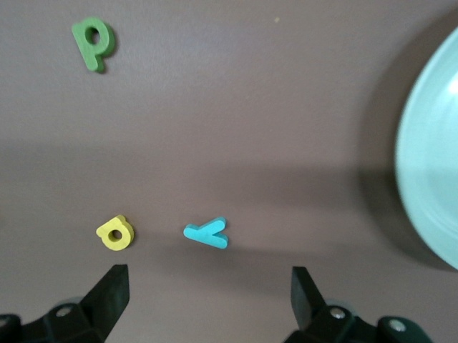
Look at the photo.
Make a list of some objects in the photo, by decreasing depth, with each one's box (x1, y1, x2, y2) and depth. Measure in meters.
- green letter p: [72, 17, 115, 73], 0.191 m
- light blue plate: [396, 29, 458, 269], 0.190 m

